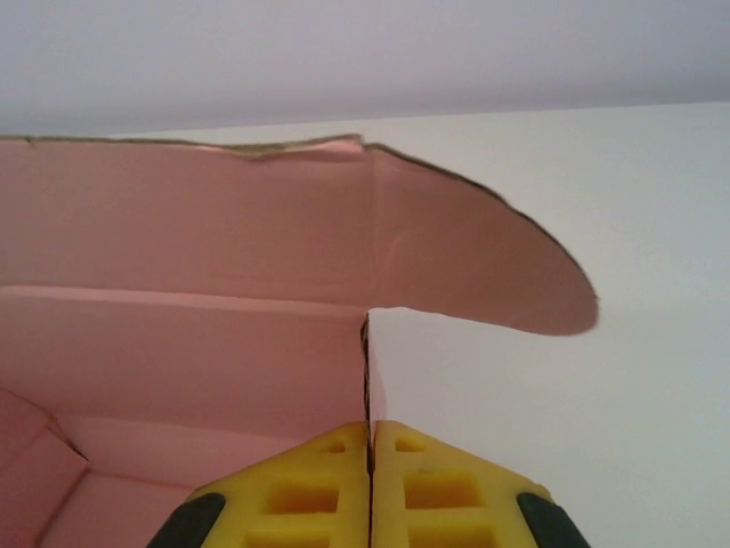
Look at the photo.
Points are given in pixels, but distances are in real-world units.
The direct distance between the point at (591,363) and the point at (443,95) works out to 0.372 m.
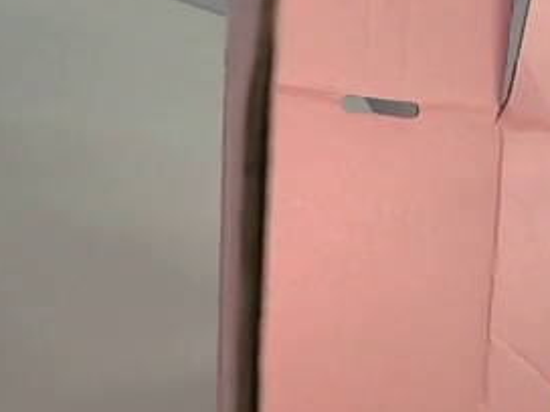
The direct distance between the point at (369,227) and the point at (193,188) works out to 0.344 m.
